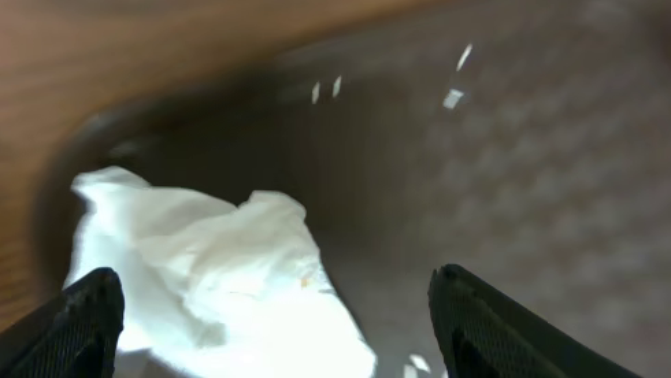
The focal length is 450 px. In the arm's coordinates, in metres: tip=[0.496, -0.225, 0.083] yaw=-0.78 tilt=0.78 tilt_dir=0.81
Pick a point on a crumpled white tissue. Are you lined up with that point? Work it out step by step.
Crumpled white tissue: pixel (206, 275)
Where the gripper would land, going straight down: (277, 286)
Offset right in the picture ≈ -0.024 m
Offset up in the picture ≈ 0.003 m
Picture right, in the arm's axes = (cos(yaw), sin(yaw)) = (cos(-0.78), sin(-0.78)) = (0.711, -0.703)
Picture up, in the arm's axes = (-sin(yaw), cos(yaw)) = (0.703, 0.711)
Move = offset right · picture right + offset up · picture up = -0.024 · (0.711, -0.703) + 0.003 · (0.703, 0.711) = (-0.015, 0.019) m
New position = tip + move = (0.496, -0.225) + (-0.015, 0.019) = (0.481, -0.206) m
Distance to move = √((-0.015)² + 0.019²) = 0.024 m
Lined up (within 0.02 m)? 0.024 ≥ 0.02, so no
